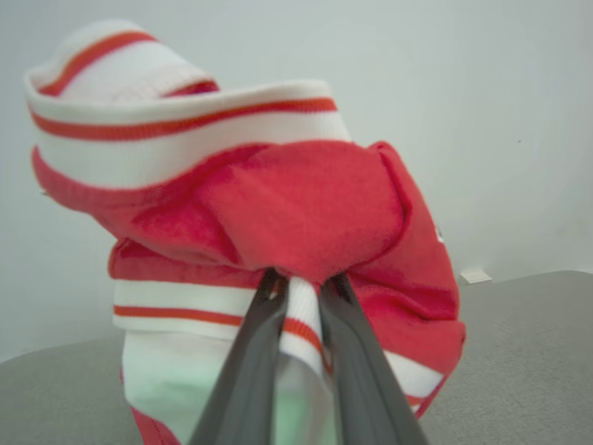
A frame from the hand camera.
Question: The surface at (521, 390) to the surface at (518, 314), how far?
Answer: Measured in 3D, the distance from the surface at (521, 390) to the surface at (518, 314) is 15.9 cm.

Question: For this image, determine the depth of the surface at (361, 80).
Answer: The depth of the surface at (361, 80) is 47.3 cm.

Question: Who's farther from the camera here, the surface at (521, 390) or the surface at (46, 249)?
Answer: Between the surface at (521, 390) and the surface at (46, 249), the one lying at greater depth is the surface at (46, 249).

